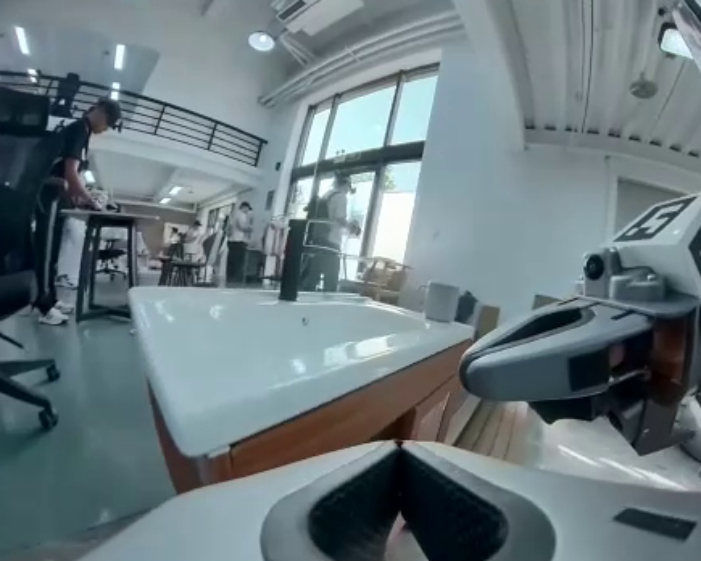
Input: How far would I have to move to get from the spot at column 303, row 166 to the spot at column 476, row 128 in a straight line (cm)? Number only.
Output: 401
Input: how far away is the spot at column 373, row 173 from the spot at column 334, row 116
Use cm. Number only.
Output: 223
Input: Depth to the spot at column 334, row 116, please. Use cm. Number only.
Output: 535
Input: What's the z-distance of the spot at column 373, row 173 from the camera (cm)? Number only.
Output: 438
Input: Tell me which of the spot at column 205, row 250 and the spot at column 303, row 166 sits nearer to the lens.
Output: spot at column 205, row 250
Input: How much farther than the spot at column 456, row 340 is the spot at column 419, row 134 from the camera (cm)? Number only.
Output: 332
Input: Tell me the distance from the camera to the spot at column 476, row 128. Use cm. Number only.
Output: 290
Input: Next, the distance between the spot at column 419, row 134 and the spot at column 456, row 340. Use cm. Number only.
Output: 432
